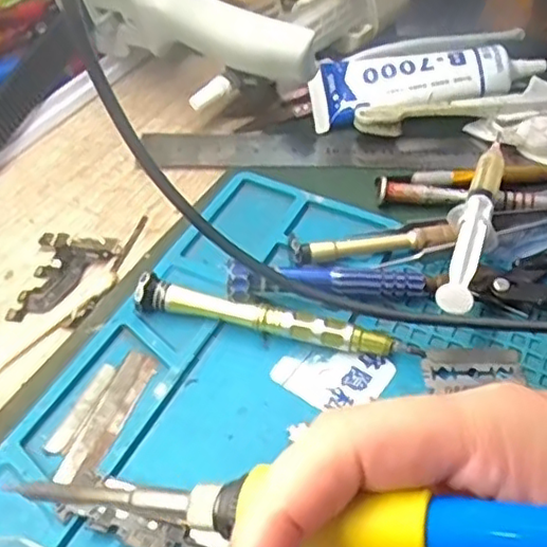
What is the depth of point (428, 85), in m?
0.371
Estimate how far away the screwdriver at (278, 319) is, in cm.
27.2
